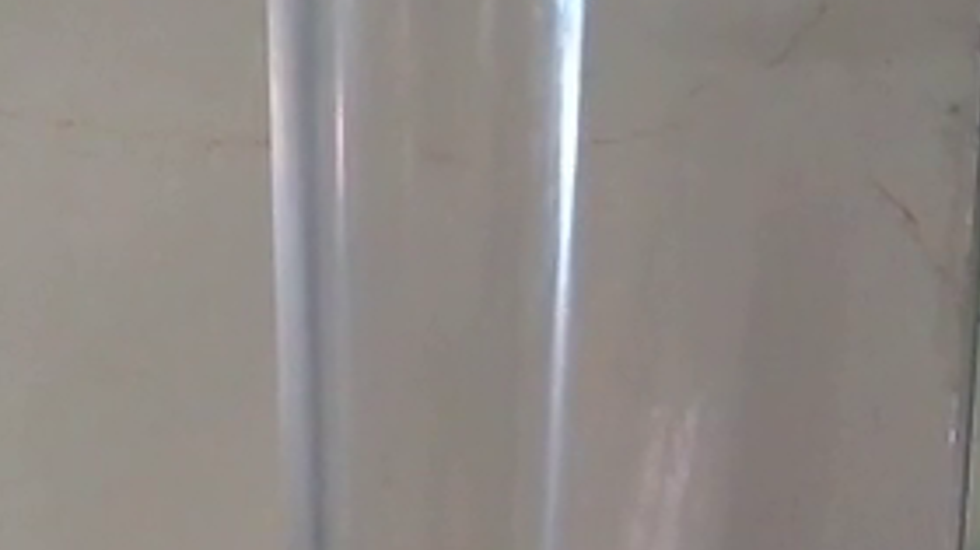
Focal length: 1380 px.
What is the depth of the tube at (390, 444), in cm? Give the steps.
Actual span ≈ 4.7 cm
Opposite edges: (285, 444), (561, 444)
Apparent span = 561 − 285 = 276 px
Distance = focal length × actual span ÷ apparent span = 1380 × 4.7 ÷ 276 = 23.5 cm
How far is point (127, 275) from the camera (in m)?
0.227
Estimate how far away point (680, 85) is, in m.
0.262
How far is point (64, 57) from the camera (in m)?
0.234
